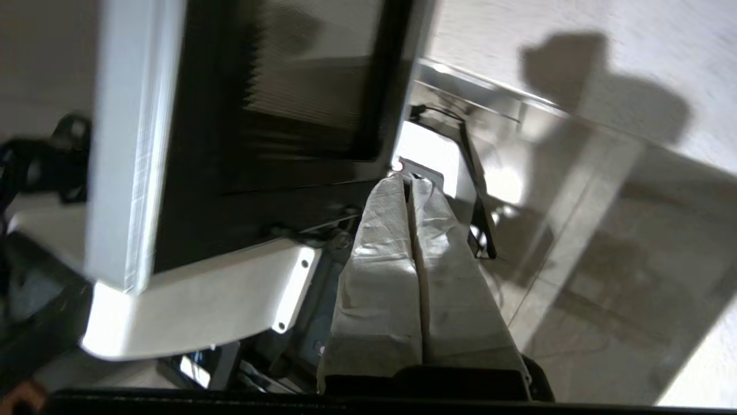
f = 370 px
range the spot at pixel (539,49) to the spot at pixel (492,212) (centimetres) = 83.8
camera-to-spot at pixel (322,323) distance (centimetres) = 47.6
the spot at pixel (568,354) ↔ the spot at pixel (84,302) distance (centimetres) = 120.6
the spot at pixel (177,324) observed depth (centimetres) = 32.5
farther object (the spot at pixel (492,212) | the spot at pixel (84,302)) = spot at pixel (492,212)
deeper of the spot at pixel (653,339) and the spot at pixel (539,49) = spot at pixel (653,339)
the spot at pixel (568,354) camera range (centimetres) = 109.1
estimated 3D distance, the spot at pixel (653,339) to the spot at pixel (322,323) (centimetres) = 101.1
